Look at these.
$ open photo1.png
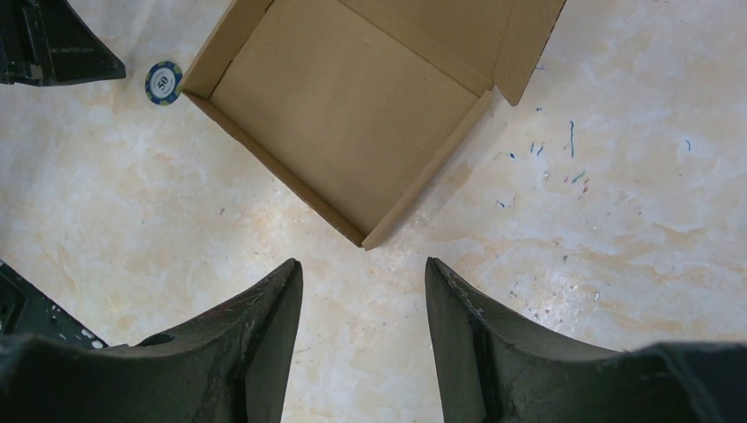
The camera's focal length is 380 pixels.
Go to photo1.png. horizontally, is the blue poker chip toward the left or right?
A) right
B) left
B

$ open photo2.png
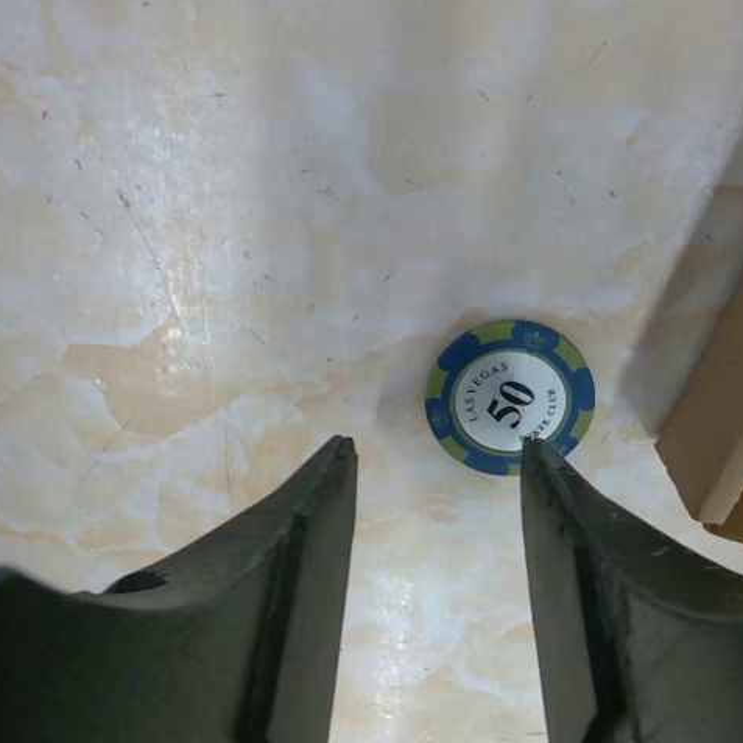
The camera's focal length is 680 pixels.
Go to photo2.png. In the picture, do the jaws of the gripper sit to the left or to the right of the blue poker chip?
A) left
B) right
A

